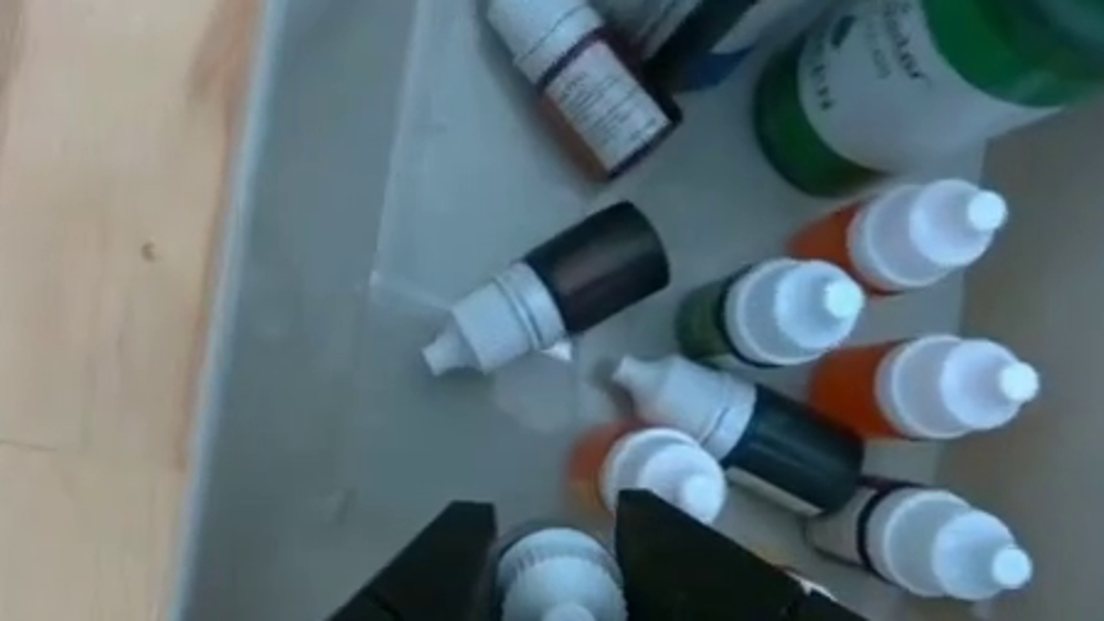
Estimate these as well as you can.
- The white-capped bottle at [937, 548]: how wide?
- 1.7 centimeters
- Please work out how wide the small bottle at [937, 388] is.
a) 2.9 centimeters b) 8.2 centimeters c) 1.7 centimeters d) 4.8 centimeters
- c) 1.7 centimeters
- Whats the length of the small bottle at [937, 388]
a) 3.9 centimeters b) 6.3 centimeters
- a) 3.9 centimeters
